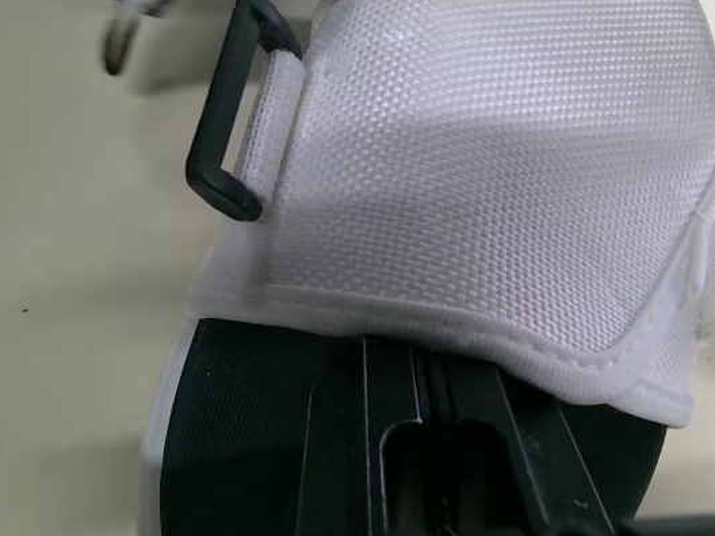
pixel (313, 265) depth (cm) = 7.8
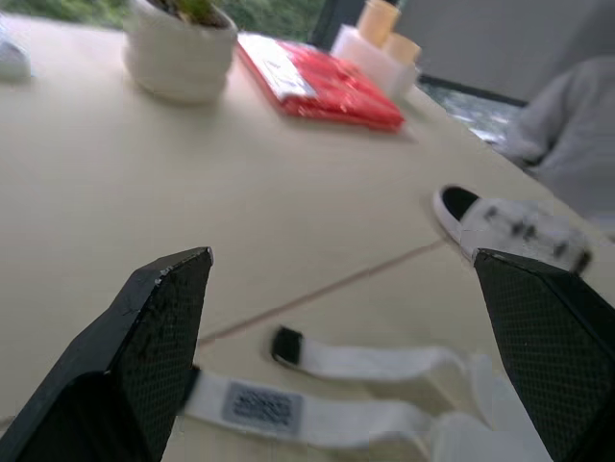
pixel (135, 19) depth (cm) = 33.8
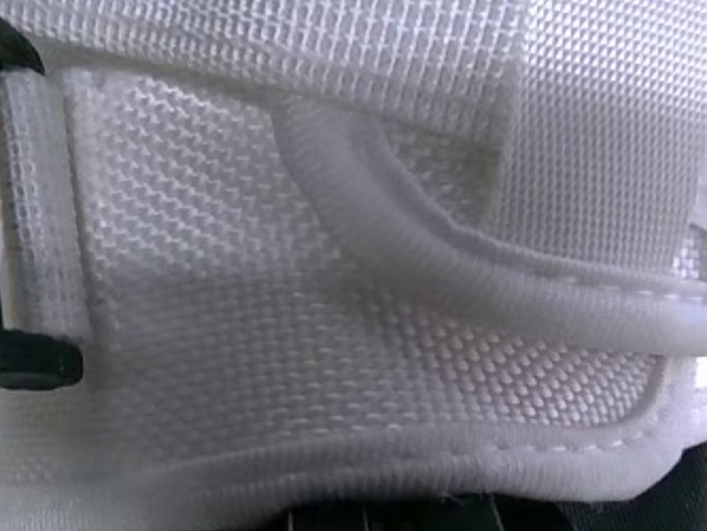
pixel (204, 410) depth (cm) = 7.9
